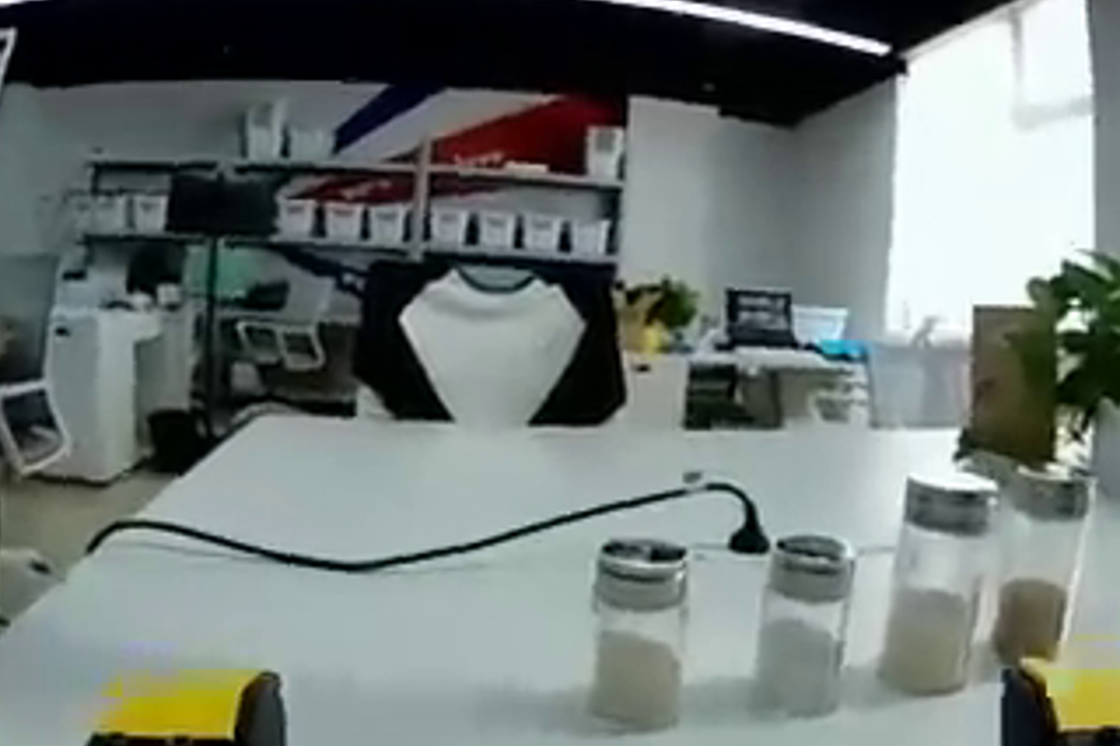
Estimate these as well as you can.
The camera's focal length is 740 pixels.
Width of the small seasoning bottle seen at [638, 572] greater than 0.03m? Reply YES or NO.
YES.

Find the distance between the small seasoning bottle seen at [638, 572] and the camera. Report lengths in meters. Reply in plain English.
The depth of the small seasoning bottle seen at [638, 572] is 0.325m.

